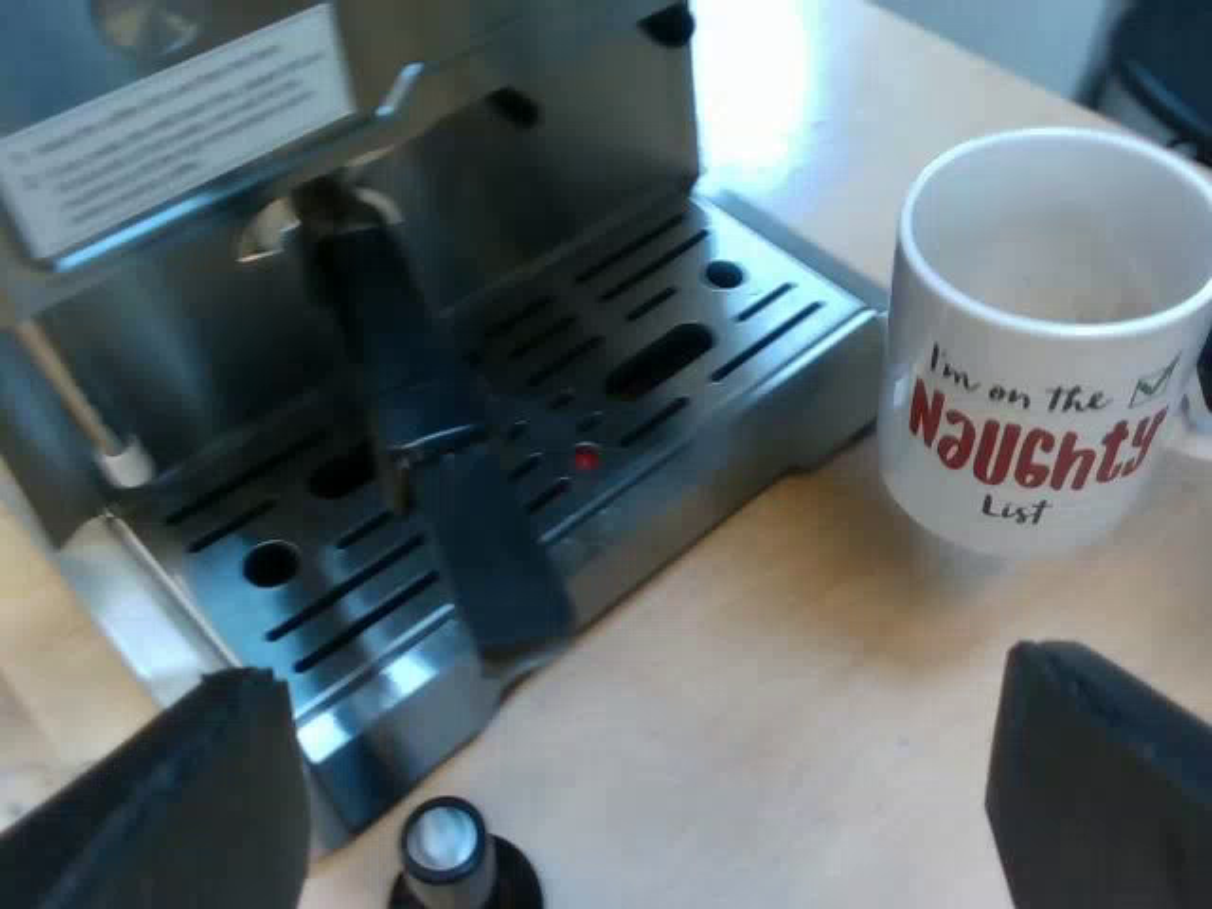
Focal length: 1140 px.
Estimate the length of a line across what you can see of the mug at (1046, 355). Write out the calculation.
Real size ≈ 12.7 cm
Edge pixels: (1025, 557), (1070, 128)
Size in the image = sqrt((1070 - 1025)^2 + (557 - 128)^2) = 431 px
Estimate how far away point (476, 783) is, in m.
0.395
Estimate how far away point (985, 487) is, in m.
0.338
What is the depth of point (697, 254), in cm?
48.7
